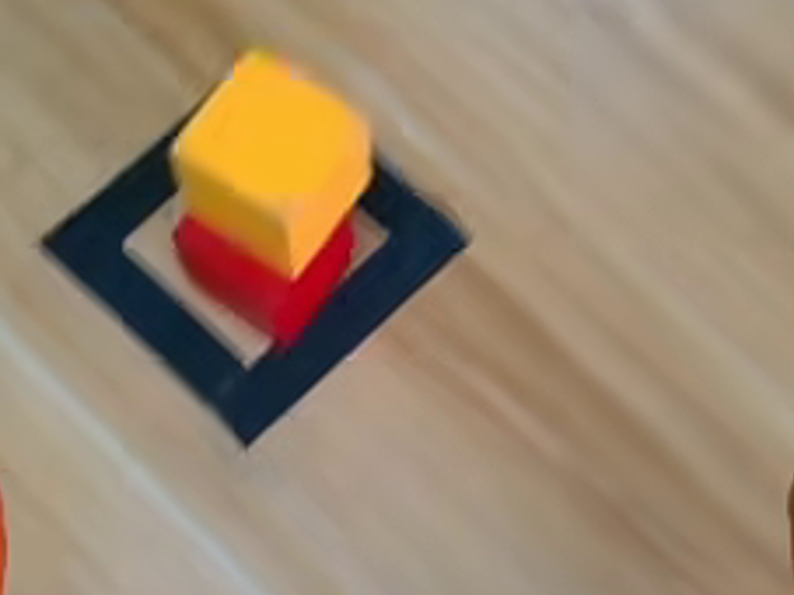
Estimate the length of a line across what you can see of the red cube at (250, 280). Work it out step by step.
True span ≈ 4.7 cm
Edge pixels: (194, 280), (341, 280)
Apparent span = 341 - 194 = 147 px
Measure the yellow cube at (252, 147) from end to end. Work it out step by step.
True span ≈ 5.1 cm
Edge pixels: (199, 112), (347, 211)
Apparent span = √((347 - 199)² + (211 - 112)²) = 178 px
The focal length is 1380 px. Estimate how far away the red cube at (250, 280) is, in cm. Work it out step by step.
Depth = focal length · true span / apparent span = 1380 · 4.7 / 147 = 44.1 cm
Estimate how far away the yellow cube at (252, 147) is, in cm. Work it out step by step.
Depth = focal length · true span / apparent span = 1380 · 5.1 / 178 = 39.5 cm
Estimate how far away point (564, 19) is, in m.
0.470
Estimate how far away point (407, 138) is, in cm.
46.1
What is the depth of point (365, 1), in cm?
47.6
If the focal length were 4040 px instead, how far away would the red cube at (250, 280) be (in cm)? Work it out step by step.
Depth = focal length · true span / apparent span = 4040 · 4.7 / 147 = 129.2 cm
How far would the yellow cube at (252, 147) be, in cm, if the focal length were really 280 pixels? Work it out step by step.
Depth = focal length · true span / apparent span = 280 · 5.1 / 178 = 8.0 cm
